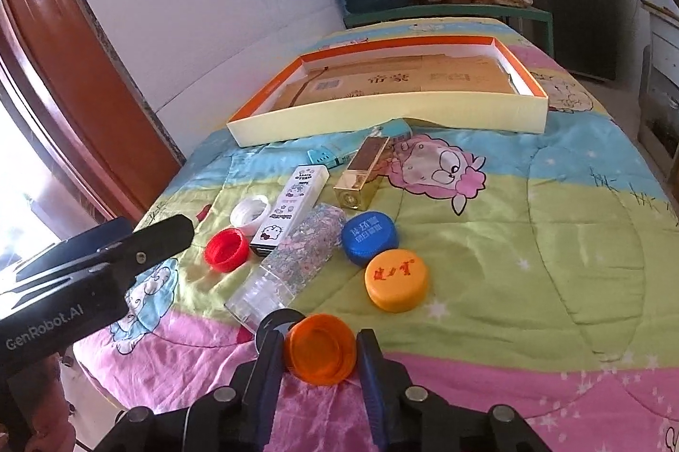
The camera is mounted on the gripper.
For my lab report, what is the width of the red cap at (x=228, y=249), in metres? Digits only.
0.030
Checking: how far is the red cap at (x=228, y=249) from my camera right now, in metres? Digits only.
0.195
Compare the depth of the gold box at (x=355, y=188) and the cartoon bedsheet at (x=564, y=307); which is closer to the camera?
cartoon bedsheet
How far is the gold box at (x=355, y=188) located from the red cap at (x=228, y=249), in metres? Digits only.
0.095
